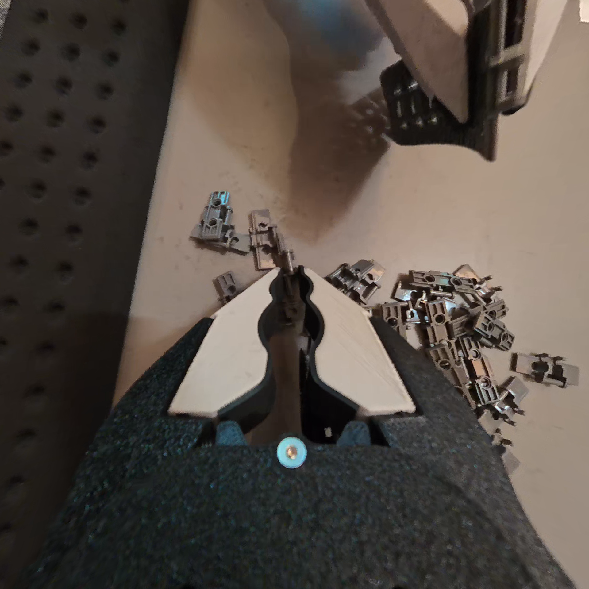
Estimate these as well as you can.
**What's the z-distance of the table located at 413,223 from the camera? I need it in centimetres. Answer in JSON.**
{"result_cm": 16.2}

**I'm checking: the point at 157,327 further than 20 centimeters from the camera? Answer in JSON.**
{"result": false}

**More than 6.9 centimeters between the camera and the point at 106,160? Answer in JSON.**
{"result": true}

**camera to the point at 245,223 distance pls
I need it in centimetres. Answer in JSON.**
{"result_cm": 16.0}

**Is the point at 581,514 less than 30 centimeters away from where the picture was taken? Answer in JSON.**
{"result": true}

